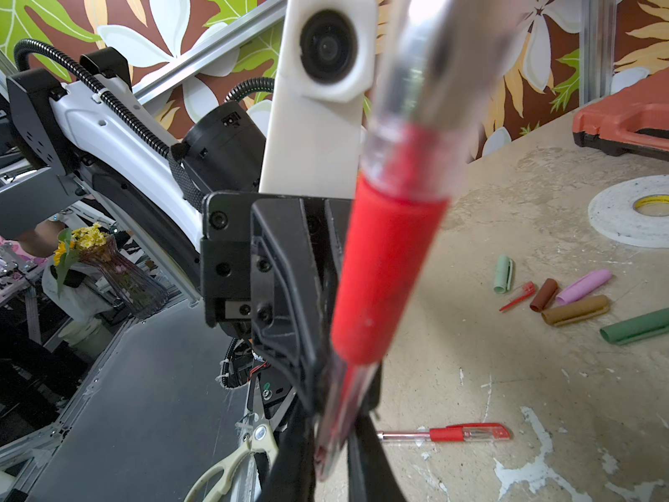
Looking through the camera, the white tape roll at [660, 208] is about thirty-four centimetres away.
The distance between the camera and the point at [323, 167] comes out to thirteen centimetres.
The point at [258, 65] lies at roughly fifty-two centimetres from the camera.
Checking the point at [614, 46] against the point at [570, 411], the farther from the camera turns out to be the point at [614, 46].
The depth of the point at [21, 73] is twenty-three centimetres.
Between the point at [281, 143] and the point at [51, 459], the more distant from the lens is the point at [51, 459].
